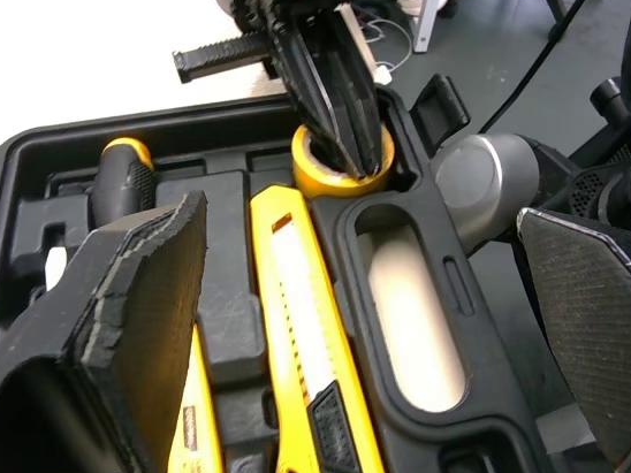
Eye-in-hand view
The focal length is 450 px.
camera depth of the surface at (572, 299)	8.1 centimetres
the surface at (28, 295) distance to camera	20.4 centimetres
sensor-to-surface at (431, 429) distance	14.9 centimetres
